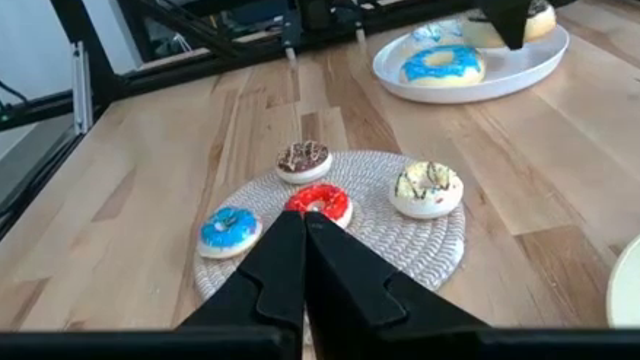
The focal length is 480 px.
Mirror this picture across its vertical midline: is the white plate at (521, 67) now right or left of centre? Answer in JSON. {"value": "left"}
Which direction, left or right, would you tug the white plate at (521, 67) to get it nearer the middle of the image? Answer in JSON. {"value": "left"}
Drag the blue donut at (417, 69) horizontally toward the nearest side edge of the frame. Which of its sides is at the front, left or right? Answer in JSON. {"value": "right"}
